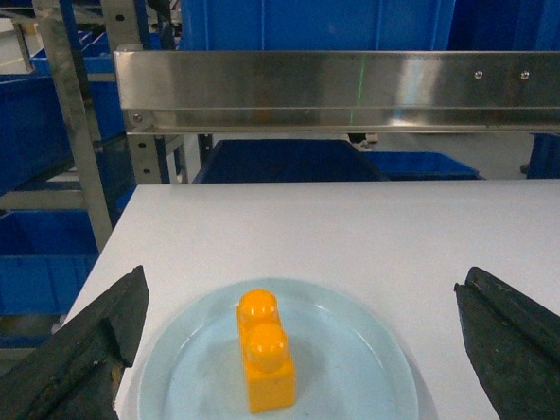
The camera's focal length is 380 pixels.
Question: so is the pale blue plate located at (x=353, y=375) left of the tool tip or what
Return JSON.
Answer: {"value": false}

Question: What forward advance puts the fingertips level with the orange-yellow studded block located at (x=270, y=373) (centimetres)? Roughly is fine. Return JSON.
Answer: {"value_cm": 7}

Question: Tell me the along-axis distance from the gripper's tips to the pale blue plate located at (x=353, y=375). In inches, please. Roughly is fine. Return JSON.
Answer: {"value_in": 4}

